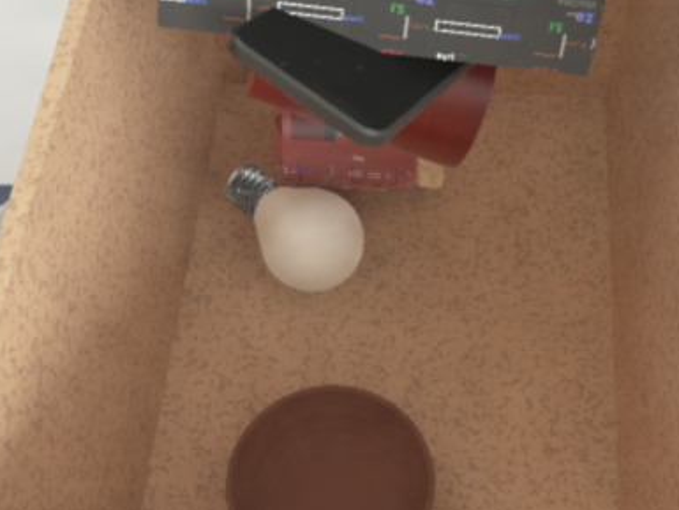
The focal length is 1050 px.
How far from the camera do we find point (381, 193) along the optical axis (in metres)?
0.635

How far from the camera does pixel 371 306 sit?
0.595 meters

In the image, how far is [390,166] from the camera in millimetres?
588

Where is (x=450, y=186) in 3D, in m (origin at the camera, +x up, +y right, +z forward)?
(0.041, 0.067, 0.635)

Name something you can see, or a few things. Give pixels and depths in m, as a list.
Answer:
- bowl (330, 482): 0.538 m
- bulb (298, 230): 0.559 m

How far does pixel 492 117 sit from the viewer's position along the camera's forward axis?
0.660 metres

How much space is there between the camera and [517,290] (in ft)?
1.953

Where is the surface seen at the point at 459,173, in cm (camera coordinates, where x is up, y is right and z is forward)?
(4.9, 7.3, 63.9)

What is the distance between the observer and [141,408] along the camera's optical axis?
533 mm

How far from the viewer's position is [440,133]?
0.507m

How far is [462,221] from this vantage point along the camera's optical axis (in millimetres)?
621
